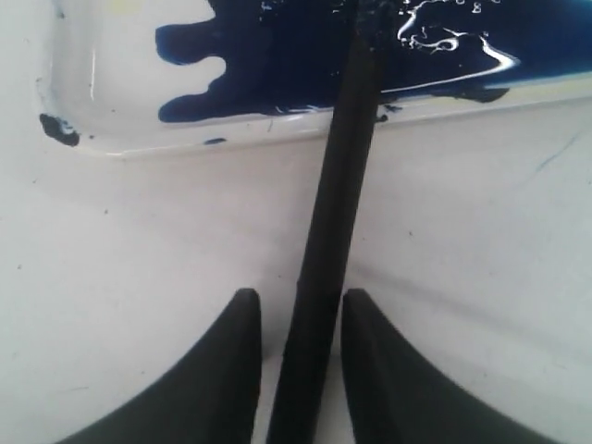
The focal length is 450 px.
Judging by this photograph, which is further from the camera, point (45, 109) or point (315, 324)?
point (45, 109)

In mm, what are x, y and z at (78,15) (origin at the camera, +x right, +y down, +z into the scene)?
(-83, -71, 176)

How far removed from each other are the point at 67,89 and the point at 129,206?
4.8cm

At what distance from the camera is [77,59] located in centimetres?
16.6

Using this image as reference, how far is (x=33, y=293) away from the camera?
5.36 inches

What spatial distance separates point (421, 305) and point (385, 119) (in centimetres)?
6.0

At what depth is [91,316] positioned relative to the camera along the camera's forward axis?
0.134 meters

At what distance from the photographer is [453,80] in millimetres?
163

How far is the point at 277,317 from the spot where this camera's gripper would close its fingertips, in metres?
0.016

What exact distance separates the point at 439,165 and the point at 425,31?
54 millimetres

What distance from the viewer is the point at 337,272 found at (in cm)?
12.3

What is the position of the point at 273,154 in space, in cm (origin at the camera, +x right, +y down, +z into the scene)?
(-0.7, -1.6, 15.7)

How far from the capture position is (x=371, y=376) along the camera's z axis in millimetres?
83

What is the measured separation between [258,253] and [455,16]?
119 mm

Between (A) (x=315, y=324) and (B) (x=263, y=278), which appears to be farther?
(B) (x=263, y=278)

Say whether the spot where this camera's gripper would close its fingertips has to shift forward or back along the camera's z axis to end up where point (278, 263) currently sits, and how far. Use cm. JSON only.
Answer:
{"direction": "forward", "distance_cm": 2.1}

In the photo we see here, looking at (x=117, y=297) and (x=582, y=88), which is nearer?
(x=117, y=297)

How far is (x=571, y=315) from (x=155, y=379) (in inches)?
4.75

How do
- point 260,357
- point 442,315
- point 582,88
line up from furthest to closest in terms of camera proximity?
point 582,88 → point 442,315 → point 260,357

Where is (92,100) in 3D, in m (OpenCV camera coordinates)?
(-0.070, -0.035, 0.159)

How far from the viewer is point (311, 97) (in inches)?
6.28

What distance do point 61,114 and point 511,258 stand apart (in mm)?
151

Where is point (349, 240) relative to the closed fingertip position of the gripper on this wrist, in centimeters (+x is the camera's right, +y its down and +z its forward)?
(1.4, -2.1, 1.3)

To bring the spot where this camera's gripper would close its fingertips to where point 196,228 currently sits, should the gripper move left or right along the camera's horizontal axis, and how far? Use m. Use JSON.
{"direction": "left", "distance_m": 0.033}

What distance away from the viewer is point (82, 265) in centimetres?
14.0

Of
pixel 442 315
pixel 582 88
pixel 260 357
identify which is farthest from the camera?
pixel 582 88

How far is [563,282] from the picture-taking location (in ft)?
0.456
